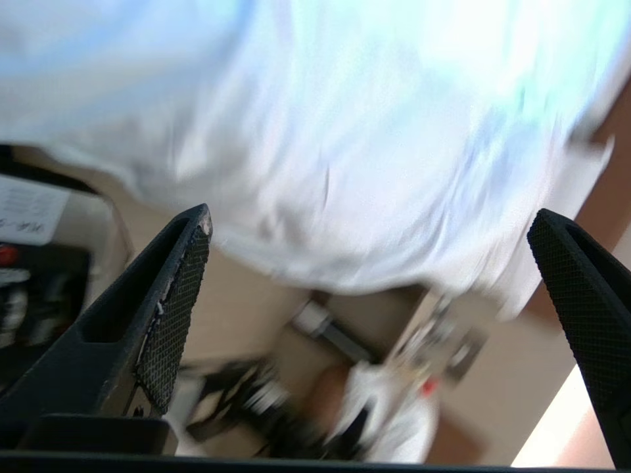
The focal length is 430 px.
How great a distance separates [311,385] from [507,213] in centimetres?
107.4

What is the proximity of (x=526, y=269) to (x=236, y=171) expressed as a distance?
4.823ft

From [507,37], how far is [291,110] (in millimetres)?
518

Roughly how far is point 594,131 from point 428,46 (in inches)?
58.25

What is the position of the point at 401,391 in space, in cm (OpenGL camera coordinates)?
(34.3, -61.1, -165.2)

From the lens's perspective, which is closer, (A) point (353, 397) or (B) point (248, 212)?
(B) point (248, 212)

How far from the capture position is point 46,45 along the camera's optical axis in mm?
293

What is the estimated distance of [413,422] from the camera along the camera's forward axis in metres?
1.557

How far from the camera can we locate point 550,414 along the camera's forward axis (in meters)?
1.570

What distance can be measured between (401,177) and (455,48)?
0.211 metres

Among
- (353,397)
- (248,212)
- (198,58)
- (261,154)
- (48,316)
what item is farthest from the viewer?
(353,397)

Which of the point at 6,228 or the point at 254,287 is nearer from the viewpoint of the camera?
the point at 6,228

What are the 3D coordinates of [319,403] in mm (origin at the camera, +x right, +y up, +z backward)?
(18, -632, -1601)

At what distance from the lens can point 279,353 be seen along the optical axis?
1817 millimetres

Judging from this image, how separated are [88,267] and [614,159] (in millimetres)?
1804

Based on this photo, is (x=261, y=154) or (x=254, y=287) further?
(x=254, y=287)

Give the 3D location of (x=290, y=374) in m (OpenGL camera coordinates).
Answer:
(-0.098, -0.576, -1.773)

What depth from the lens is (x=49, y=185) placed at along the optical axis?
630 mm

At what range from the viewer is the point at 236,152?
0.427 meters

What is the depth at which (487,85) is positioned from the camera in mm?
780

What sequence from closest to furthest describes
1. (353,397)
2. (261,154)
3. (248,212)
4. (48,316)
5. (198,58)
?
(198,58) → (261,154) → (248,212) → (48,316) → (353,397)

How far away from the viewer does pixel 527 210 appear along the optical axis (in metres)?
1.061

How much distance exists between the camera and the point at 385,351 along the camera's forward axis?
166.0 cm
